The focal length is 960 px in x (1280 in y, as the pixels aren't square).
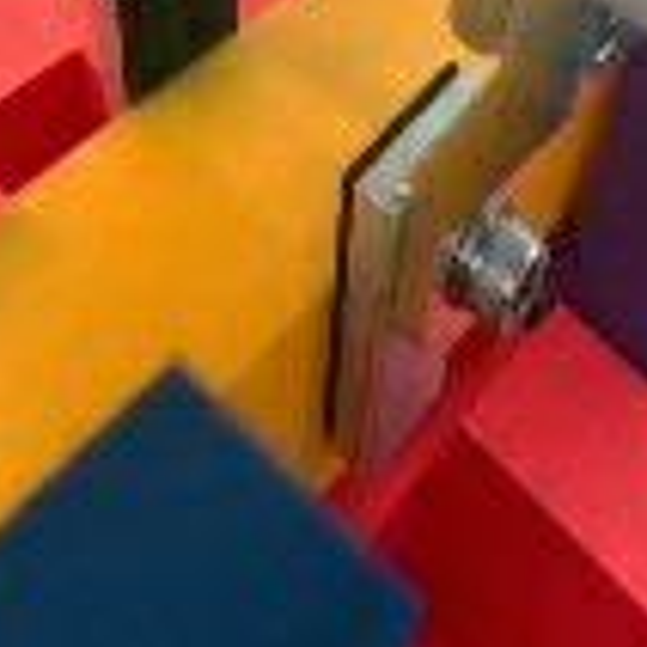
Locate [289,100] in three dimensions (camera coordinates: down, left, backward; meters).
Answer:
(-0.023, 0.005, -0.141)

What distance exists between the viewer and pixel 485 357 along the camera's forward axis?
0.197 metres

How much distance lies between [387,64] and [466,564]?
0.076 m

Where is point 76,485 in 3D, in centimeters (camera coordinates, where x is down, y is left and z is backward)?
(1.1, 2.2, -8.4)

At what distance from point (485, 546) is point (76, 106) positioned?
0.115m

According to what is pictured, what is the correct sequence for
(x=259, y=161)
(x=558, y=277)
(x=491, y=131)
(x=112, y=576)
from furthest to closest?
(x=558, y=277) → (x=259, y=161) → (x=491, y=131) → (x=112, y=576)

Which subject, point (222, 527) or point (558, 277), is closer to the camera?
point (222, 527)

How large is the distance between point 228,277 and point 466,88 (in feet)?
0.110

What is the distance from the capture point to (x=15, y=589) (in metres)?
0.078

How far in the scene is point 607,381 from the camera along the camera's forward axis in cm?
18.6

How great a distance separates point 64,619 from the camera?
0.251ft

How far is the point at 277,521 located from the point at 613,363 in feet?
0.394

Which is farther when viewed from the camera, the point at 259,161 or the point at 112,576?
the point at 259,161

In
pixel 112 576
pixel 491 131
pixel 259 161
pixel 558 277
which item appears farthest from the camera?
pixel 558 277

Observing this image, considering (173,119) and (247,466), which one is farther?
(173,119)

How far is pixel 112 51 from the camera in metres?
0.134

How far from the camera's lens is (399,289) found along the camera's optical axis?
11.7cm

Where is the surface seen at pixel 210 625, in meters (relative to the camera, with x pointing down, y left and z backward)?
(0.019, 0.009, -0.078)

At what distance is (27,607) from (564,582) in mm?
116

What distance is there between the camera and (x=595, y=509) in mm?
170

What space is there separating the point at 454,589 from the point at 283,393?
0.266 feet

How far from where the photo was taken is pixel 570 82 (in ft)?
0.343

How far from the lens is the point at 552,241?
19.3 centimetres
